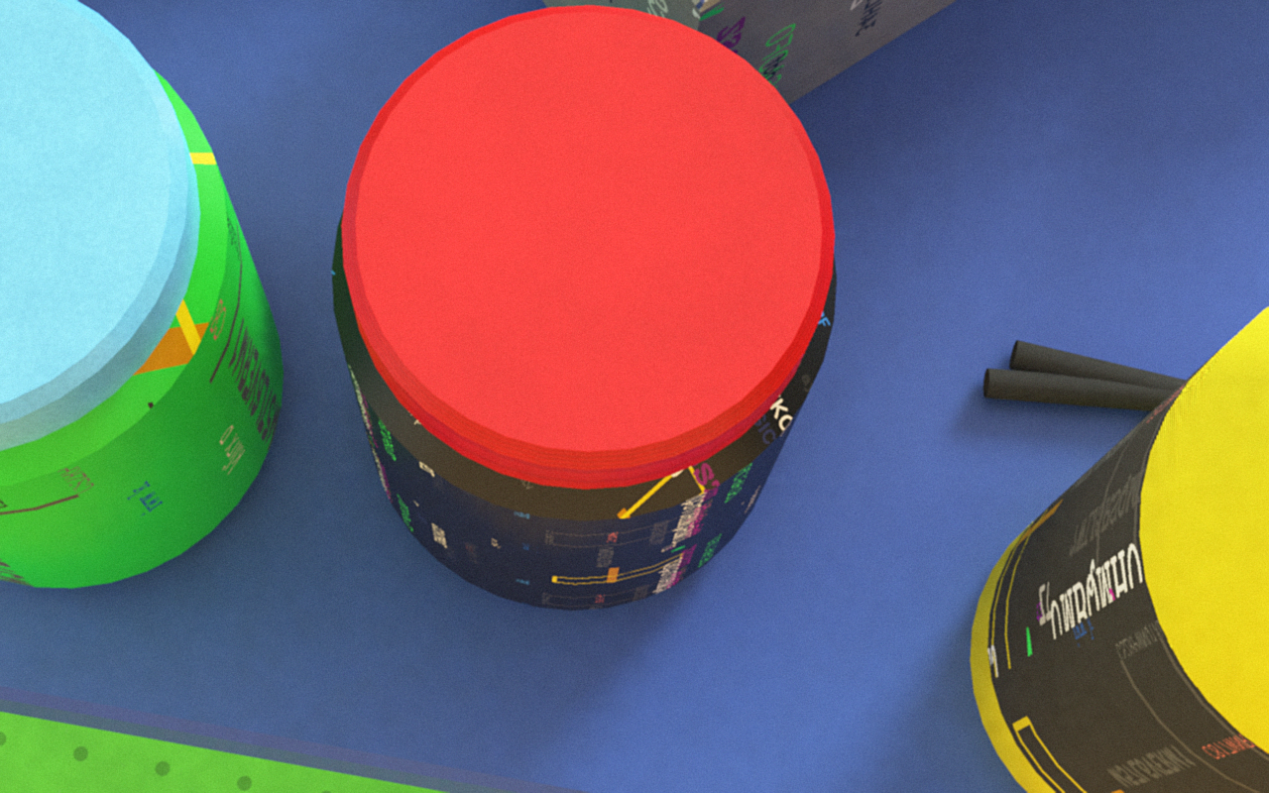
Question: Quick one: the jar located at column 582, row 300 nearer the lens than the surface at column 763, row 9?
Answer: yes

Question: Estimate how far from the lens the surface at column 1043, row 181 is. Give it in cm.
Answer: Roughly 39.5 cm from the viewpoint.

Question: From where this photo was taken, how far away is the surface at column 173, row 436 in cm?
Answer: About 31.1 cm from the camera.

Question: What is the distance between the camera and the surface at column 588, row 181 in cm?
Answer: It's about 28.5 cm away.

Question: depth from camera for the surface at column 962, row 563
Give it in cm.
Answer: Close to 37.4 cm.

Question: What's the camera depth reading for the surface at column 236, row 258 in cm?
Answer: 31.1 cm.

Question: camera to the surface at column 892, row 744 distance pls
Give it in cm.
Answer: Somewhere near 36.5 cm.

